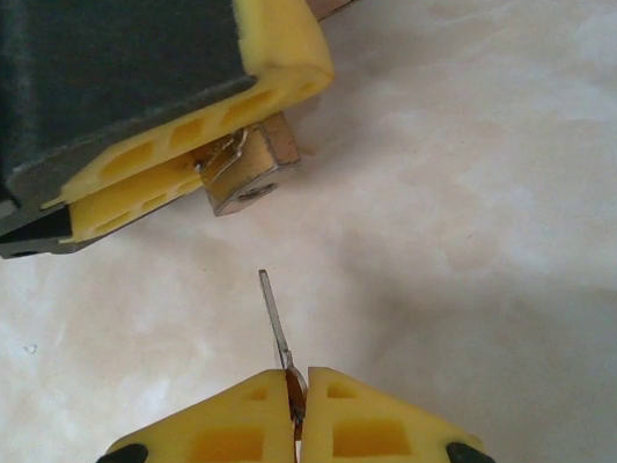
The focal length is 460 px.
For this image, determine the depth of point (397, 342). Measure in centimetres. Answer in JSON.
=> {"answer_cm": 11.1}
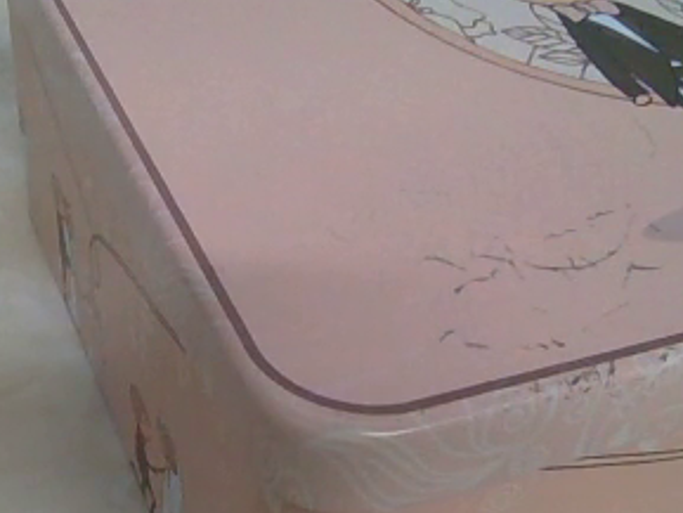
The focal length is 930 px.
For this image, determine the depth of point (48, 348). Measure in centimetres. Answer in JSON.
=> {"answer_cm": 22.1}
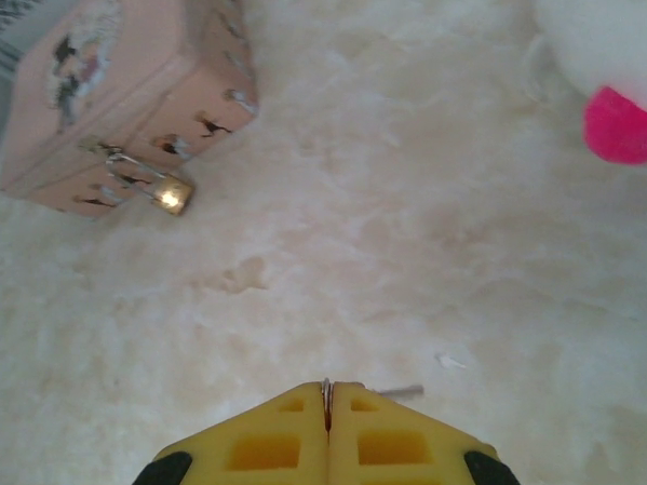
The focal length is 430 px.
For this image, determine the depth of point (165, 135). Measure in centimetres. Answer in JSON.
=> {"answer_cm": 35.9}
